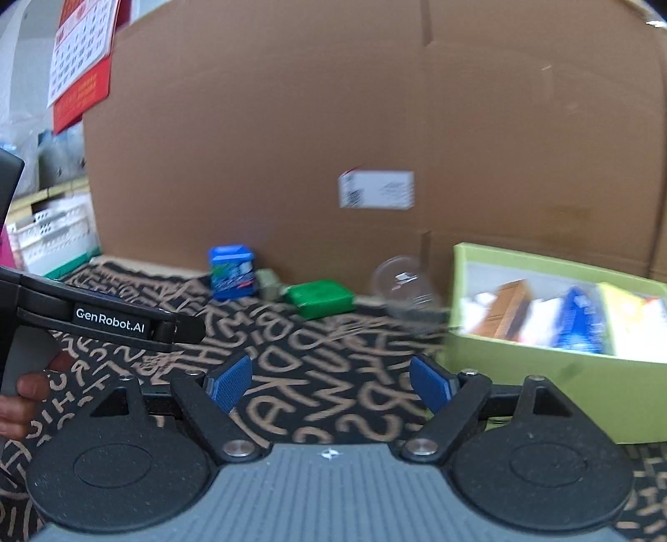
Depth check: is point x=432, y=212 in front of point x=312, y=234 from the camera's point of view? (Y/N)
Y
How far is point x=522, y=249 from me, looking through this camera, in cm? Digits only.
28.3
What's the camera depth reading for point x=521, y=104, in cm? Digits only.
22.1
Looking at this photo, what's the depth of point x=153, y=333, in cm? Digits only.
16.7
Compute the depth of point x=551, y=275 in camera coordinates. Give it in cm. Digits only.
23.4
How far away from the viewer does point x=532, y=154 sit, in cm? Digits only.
23.9
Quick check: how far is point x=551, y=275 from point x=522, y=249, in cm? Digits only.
5.6
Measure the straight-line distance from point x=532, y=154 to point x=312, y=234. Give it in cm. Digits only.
26.0
